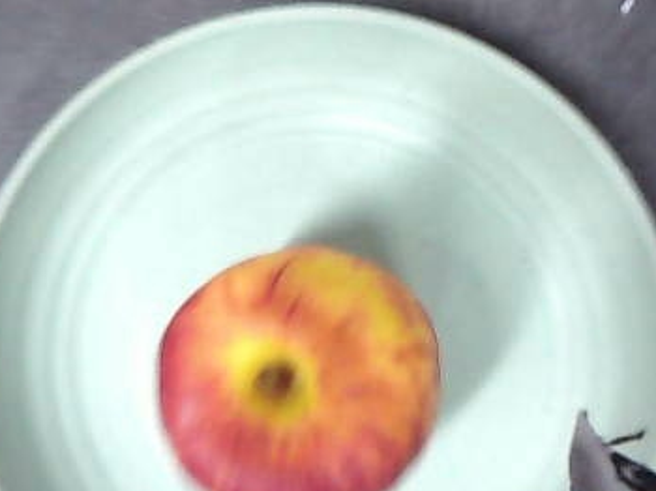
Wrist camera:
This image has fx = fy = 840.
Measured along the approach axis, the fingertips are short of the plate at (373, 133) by 13cm.
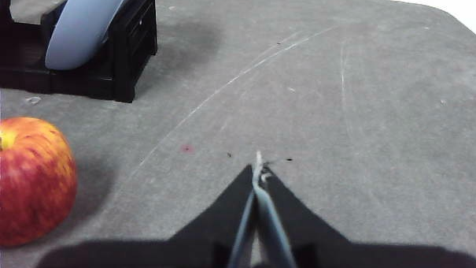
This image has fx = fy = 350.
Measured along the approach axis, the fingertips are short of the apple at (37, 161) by 6cm.
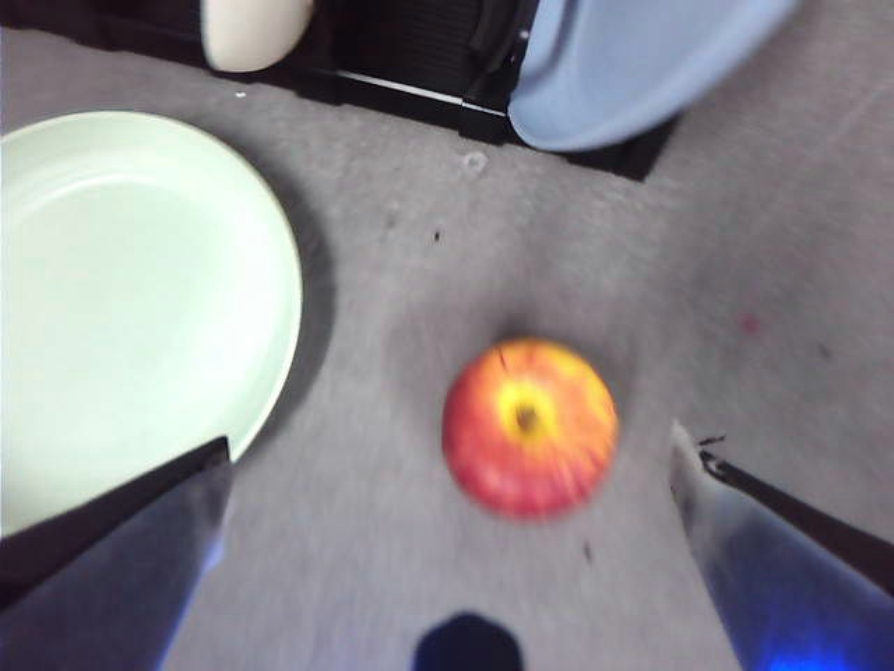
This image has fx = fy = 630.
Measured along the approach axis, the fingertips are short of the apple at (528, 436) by 9cm.
